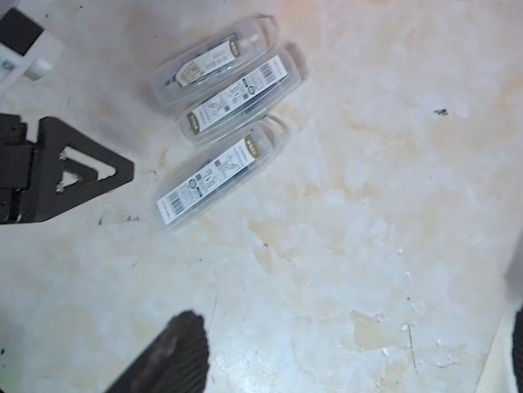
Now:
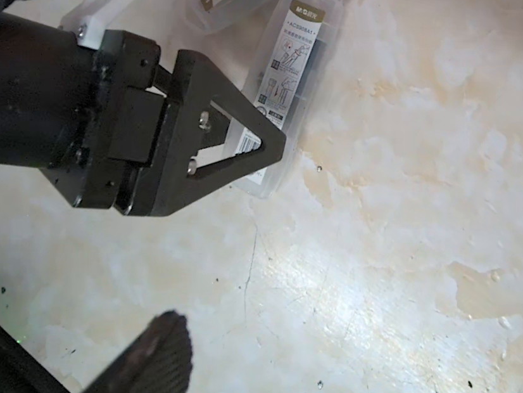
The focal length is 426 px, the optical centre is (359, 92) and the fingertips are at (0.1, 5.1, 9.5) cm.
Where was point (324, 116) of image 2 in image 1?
[270, 208]
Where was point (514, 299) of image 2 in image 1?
[390, 335]
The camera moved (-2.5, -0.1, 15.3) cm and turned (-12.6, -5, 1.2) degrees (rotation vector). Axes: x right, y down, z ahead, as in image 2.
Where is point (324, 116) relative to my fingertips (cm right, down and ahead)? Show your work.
Match in image 1: (270, 208)
Lens distortion: small
With the camera's turn undone = (270, 208) rotated by (12.6, 5, -1.2) degrees = (312, 112)
Parallax in x = 312 - 324 = -12 px
Pixels from centre = 312 - 359 = -47 px
Depth = (focal length * move right - pixels from centre * move ahead) / parallax = (426 * (-2.5) - (-47) * 15.3) / (-12) = (-1065 - (-719.1)) / (-12) = -345.9 / (-12) = 28.8 cm
Right of the camera = (x - centre x) * depth / focal length = (324 - 359) * 28.8 / 426 = -2.4 cm
Down from the camera = (y - centre y) * depth / focal length = (116 - 92) * 28.8 / 426 = 1.6 cm
From the fingertips = (right, down, depth) - fingertips = (-2.4, 1.6, 28.8) - (0.1, 5.1, 9.5) = (-2.5, -3.5, 19.3) cm
Between the fingers? no
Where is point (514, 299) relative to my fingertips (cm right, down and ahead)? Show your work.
Match in image 1: (390, 335)
Lens distortion: small
With the camera's turn undone = (390, 335) rotated by (12.6, 5, -1.2) degrees = (427, 224)
Parallax in x = 427 - 514 = -87 px
Pixels from centre = 427 - 359 = 68 px
Depth = (focal length * move right - pixels from centre * move ahead) / parallax = (426 * (-2.5) - 68 * 15.3) / (-87) = (-1065 - 1040.4) / (-87) = -2105.4 / (-87) = 24.2 cm
Right of the camera ~ 8.8 cm
Down from the camera ~ 10.9 cm
From the fingertips = (right, down, depth) - fingertips = (8.8, 10.9, 24.2) - (0.1, 5.1, 9.5) = (8.7, 5.8, 14.7) cm
Between the fingers? no
